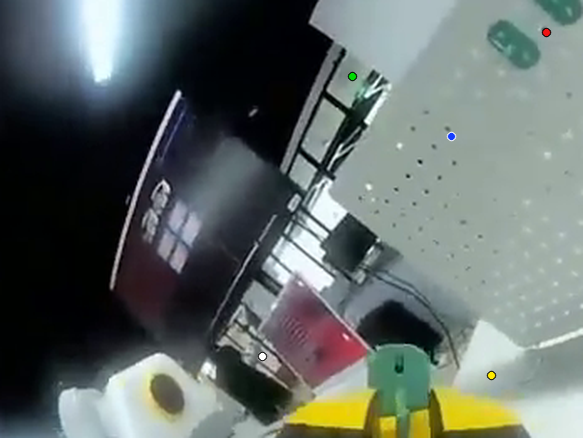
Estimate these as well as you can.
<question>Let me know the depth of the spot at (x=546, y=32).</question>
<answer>18.1 cm</answer>
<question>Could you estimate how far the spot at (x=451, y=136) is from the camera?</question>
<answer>29.4 cm</answer>
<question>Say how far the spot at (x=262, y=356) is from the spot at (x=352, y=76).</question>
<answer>366.2 cm</answer>
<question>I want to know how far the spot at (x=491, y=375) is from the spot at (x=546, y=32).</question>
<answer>49.7 cm</answer>
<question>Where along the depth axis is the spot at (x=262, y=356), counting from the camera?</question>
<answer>449.6 cm</answer>
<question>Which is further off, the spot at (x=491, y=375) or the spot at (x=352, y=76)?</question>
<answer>The spot at (x=352, y=76)</answer>
